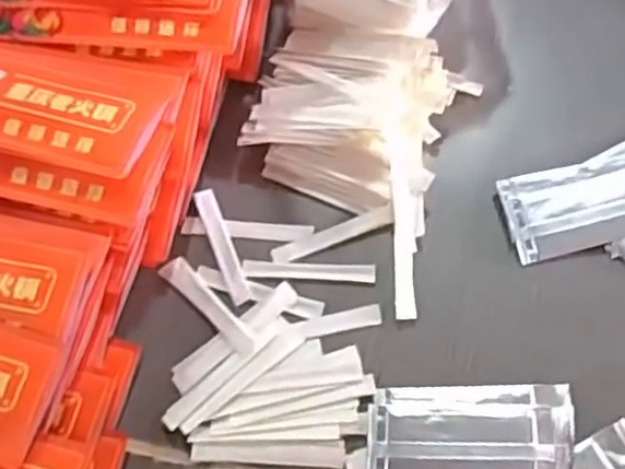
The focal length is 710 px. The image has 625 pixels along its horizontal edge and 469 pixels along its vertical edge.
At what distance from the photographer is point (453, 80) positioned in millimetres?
532

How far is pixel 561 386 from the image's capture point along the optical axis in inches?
17.28

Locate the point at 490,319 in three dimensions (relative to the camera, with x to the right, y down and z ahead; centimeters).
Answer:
(12.1, 5.8, 46.7)

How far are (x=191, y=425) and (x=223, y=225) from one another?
0.456ft

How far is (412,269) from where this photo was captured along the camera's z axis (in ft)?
1.583

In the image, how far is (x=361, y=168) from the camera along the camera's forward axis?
505 millimetres

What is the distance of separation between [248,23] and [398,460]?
1.097 ft

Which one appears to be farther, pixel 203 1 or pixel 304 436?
pixel 203 1

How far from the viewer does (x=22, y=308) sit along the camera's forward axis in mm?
444

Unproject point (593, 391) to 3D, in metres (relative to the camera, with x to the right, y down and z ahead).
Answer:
(0.180, 0.101, 0.434)

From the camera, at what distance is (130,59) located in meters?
0.516

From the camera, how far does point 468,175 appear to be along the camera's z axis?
0.511 metres

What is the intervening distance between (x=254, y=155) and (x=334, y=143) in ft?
0.214

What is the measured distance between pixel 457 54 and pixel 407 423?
301mm

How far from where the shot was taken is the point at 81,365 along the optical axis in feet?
1.507

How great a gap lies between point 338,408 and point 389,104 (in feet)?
0.700

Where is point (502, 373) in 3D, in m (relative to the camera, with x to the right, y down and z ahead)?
(0.125, 0.091, 0.451)

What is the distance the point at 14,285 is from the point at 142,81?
15.6cm

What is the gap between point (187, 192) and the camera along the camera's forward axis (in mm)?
505
